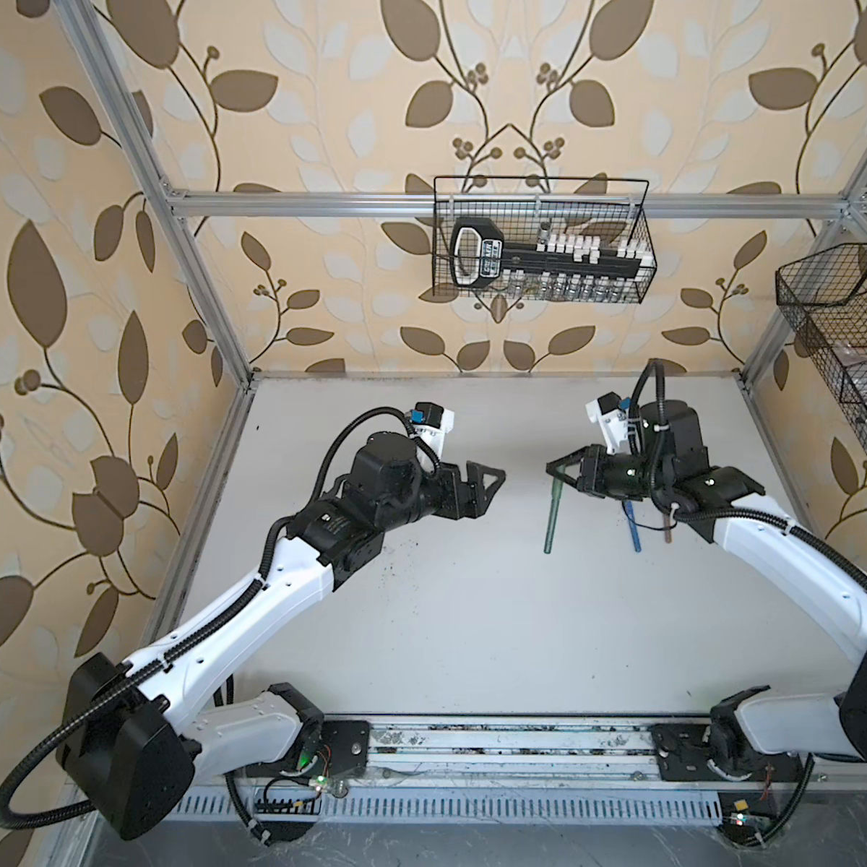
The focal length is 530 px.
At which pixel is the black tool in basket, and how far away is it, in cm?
(481, 255), 84.7 cm
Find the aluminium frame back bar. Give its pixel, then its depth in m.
(180, 204), 0.930 m
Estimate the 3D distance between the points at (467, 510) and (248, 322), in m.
0.75
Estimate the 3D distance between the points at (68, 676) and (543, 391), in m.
0.98
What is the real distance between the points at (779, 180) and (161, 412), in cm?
115.6
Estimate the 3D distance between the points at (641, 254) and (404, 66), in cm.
45.3
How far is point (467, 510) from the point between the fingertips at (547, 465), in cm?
18.8
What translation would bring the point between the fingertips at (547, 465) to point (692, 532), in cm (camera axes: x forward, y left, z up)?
-19.4, -13.7, -6.4
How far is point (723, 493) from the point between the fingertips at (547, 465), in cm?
27.5
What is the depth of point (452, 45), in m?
0.77
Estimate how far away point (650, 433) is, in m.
0.64
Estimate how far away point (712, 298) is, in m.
1.10
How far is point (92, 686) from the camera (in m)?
0.41
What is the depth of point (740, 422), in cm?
115.3
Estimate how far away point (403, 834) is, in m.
0.69
